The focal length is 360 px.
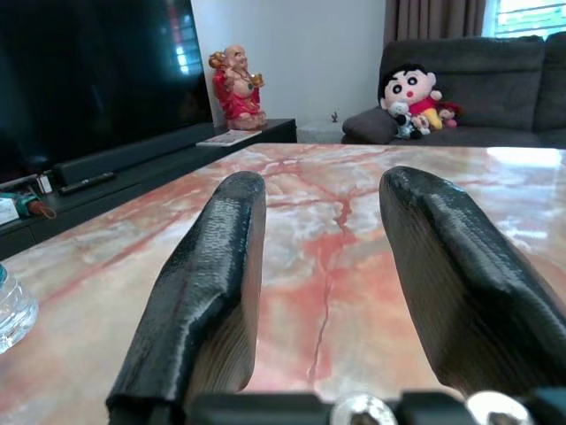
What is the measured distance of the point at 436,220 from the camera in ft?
0.217

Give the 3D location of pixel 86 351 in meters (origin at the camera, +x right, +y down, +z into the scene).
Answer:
(-0.142, 0.105, 0.262)

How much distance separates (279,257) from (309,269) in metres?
0.037

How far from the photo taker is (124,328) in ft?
0.920

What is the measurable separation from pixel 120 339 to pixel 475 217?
27.5cm

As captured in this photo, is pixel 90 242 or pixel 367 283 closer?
pixel 367 283

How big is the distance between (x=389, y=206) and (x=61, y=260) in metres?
0.420

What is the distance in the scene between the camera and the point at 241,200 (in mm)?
73

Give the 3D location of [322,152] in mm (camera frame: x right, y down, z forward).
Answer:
(79, -104, 689)

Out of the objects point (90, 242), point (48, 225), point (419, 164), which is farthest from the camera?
point (48, 225)

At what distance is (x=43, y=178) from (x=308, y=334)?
1.193 m

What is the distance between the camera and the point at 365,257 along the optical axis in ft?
1.096

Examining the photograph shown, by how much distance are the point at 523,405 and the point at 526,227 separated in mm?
365

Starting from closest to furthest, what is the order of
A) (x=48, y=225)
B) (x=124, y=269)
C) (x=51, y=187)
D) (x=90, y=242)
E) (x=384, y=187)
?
(x=384, y=187), (x=124, y=269), (x=90, y=242), (x=48, y=225), (x=51, y=187)

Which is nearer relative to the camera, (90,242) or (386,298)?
(386,298)

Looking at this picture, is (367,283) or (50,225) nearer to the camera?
(367,283)

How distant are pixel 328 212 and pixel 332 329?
0.197 metres

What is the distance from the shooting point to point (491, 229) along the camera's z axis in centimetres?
6.3

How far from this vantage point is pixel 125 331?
0.909 feet

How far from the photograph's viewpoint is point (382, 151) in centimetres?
64.8

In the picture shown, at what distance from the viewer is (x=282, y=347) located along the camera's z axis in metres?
0.244

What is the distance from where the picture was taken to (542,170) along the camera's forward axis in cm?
48.5

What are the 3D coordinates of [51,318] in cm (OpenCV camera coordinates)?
(-19.4, 9.4, 30.4)
